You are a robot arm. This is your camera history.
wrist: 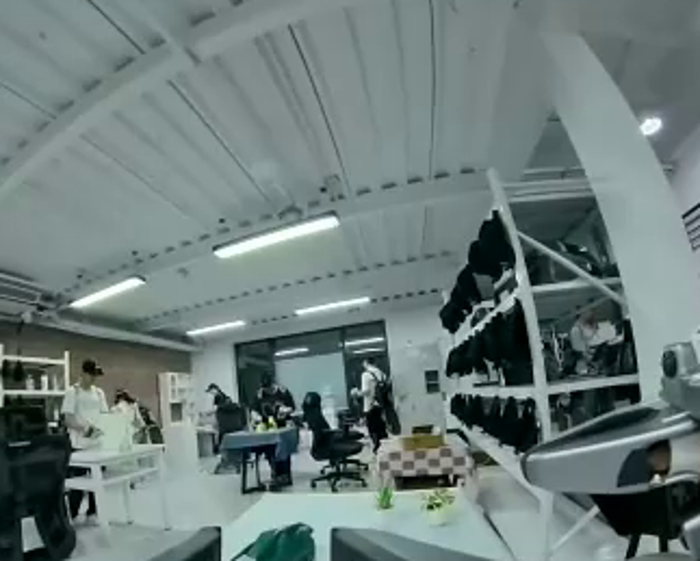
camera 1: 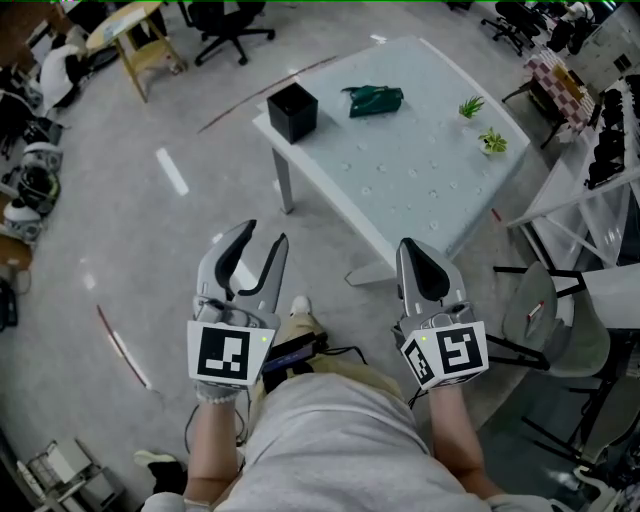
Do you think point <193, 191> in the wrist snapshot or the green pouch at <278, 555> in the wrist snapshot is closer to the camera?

the green pouch at <278, 555> in the wrist snapshot

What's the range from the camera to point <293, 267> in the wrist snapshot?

about 4.3m

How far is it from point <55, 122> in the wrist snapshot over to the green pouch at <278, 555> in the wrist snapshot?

about 2.4m

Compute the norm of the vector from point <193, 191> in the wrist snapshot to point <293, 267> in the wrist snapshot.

about 1.9m

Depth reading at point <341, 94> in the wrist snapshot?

about 2.1m

